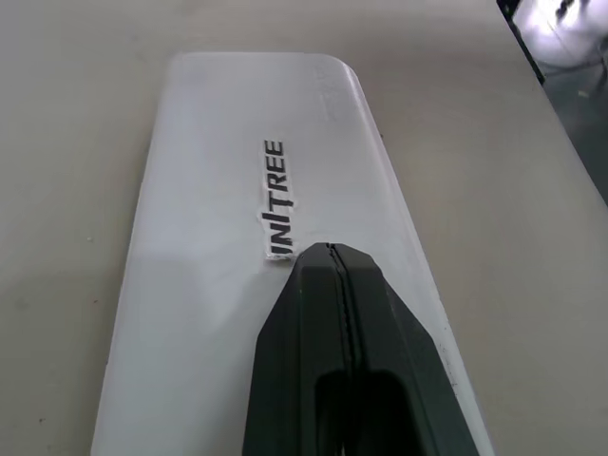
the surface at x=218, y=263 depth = 3.8 inches.
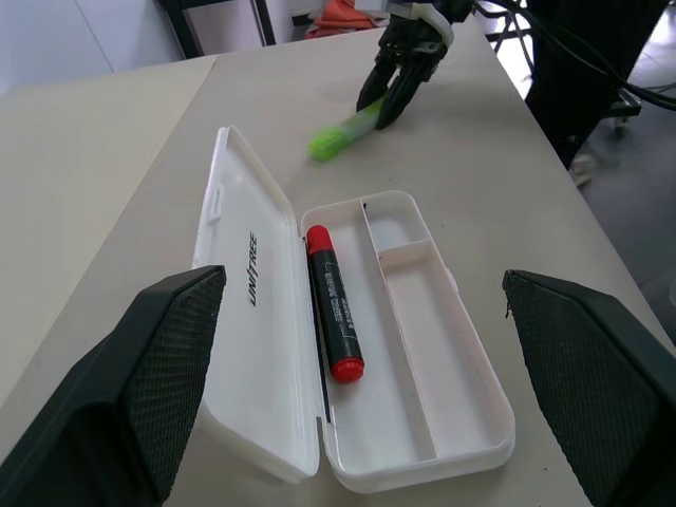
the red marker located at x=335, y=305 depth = 8.8 inches.
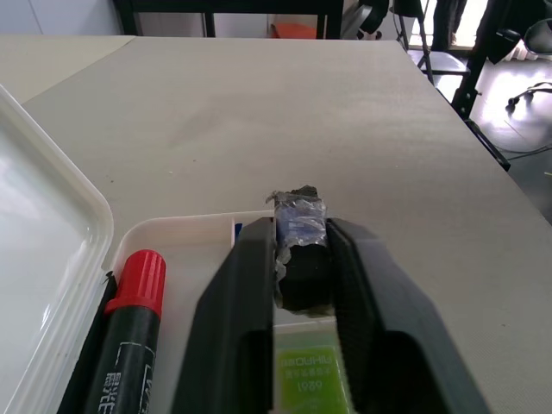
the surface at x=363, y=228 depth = 3.4 inches.
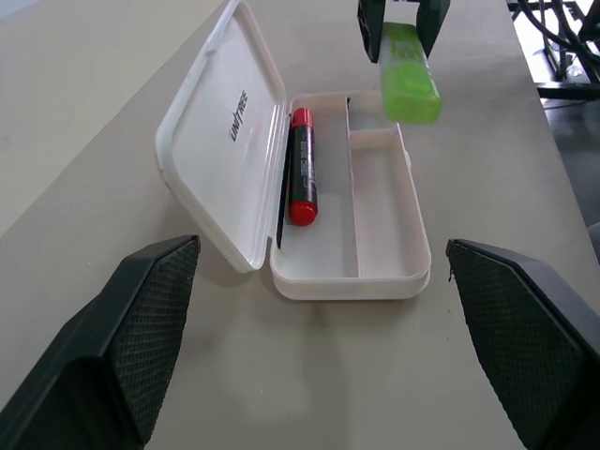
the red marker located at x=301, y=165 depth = 8.9 inches.
